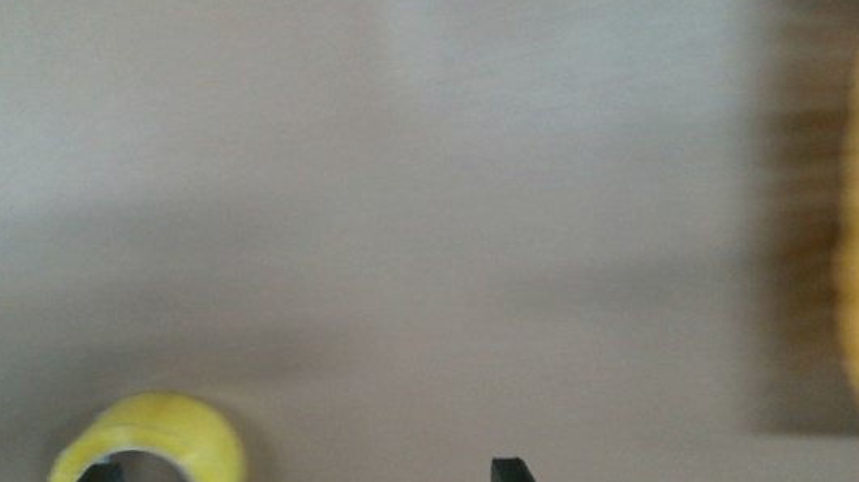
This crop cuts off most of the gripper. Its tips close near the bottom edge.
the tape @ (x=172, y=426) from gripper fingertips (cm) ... 23.0
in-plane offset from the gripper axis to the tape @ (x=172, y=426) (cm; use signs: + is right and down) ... [-9.4, 7.2]
